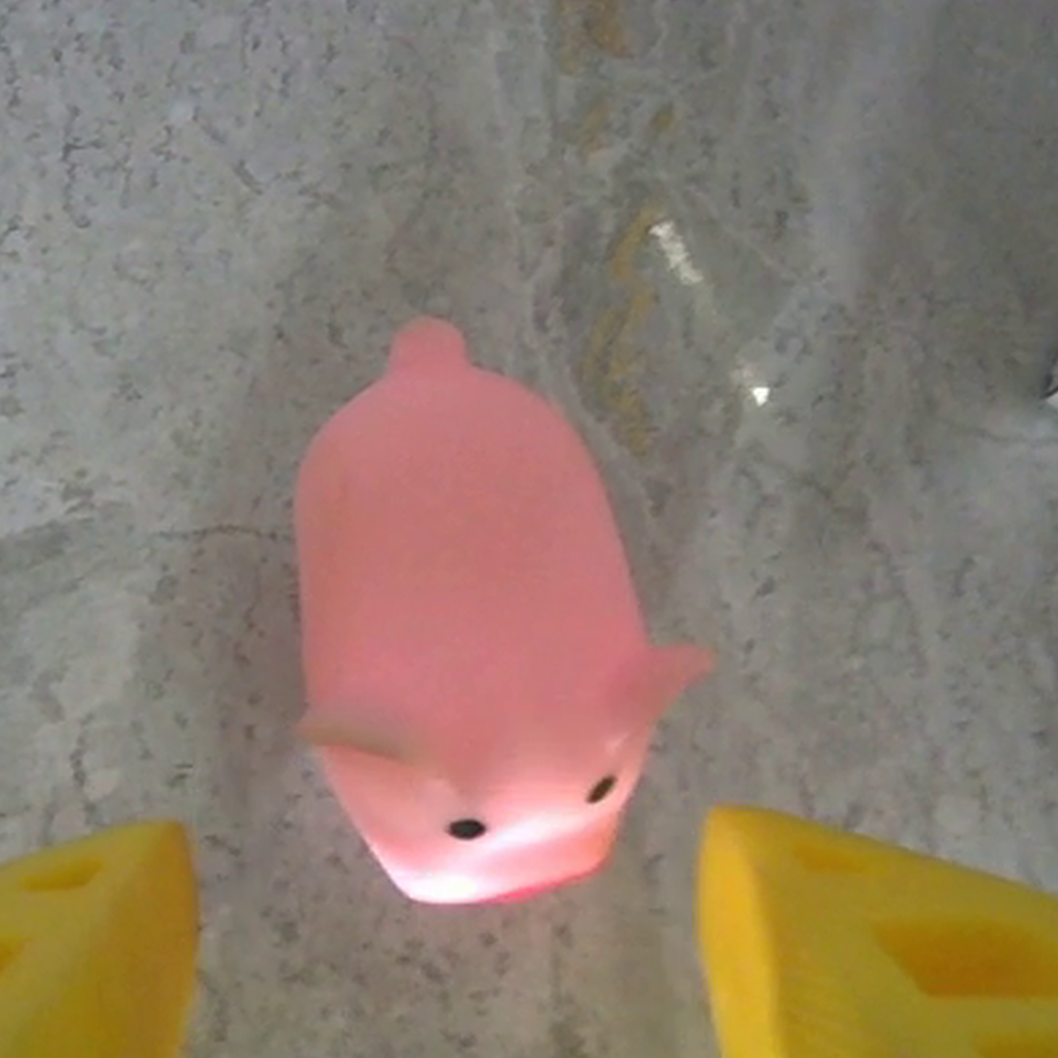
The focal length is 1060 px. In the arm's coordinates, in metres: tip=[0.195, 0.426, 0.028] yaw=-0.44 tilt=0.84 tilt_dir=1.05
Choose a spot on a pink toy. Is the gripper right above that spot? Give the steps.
Pink toy: pixel (489, 687)
Spot straight below the gripper: (447, 866)
Error right in the image ≈ 0.001 m
Error up in the image ≈ 0.012 m
Image right, in the arm's axes = (cos(yaw), sin(yaw)) = (cos(-0.44), sin(-0.44)) = (0.905, -0.426)
Image up, in the arm's axes = (-sin(yaw), cos(yaw)) = (0.426, 0.905)
Move = error right × image right + error up × image up = 0.001 × (0.905, -0.426) + 0.012 × (0.426, 0.905) = (0.006, 0.010) m
Goal = tip + move = (0.195, 0.426) + (0.006, 0.010) = (0.201, 0.436) m
Length of the move = √(0.006² + 0.010²) = 0.012 m
Lined up (within 0.02 m)? 0.012 < 0.02, so yes
